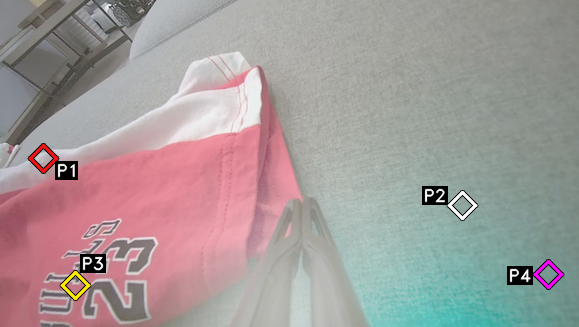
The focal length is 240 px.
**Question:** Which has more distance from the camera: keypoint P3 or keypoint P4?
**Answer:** Ranking keypoint P4 and keypoint P3 by depth, the farther comes out as keypoint P3.

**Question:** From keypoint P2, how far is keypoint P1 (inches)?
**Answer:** Measured in 3D, the distance from keypoint P2 to keypoint P1 is 10.0 inches.

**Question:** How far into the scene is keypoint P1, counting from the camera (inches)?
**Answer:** Along the camera's viewing axis, keypoint P1 is 6.7 inches out.

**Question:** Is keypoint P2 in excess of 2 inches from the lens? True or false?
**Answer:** True.

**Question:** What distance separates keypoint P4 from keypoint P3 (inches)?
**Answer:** The real-world distance between keypoint P4 and keypoint P3 is approximately 7.3 inches.

